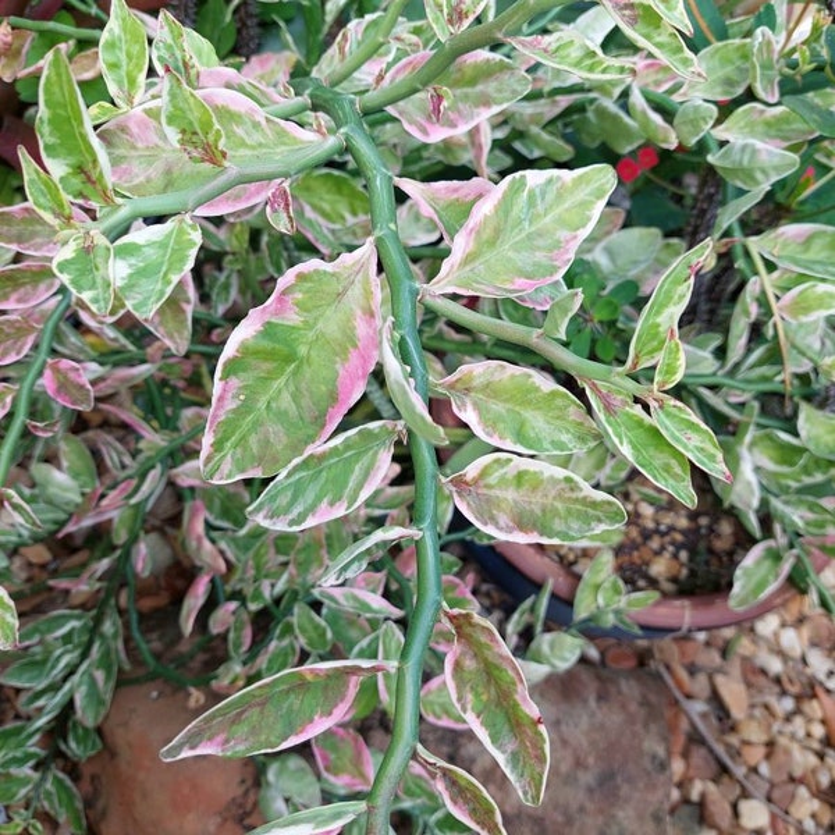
Prompt: distance camera the stone slab at x=586, y=756
I need it in centimeters. Just the number.
Response: 104.8

Prompt: Give an estimate of the distance between the stone slab at x=586, y=756 and the terracotta pot at x=661, y=607. I need it in centimeters. Just the number.
Response: 12.9

Prompt: How far away from the viewer does the terracotta pot sit? I need it in centimeters. Just the number.
Response: 104.9

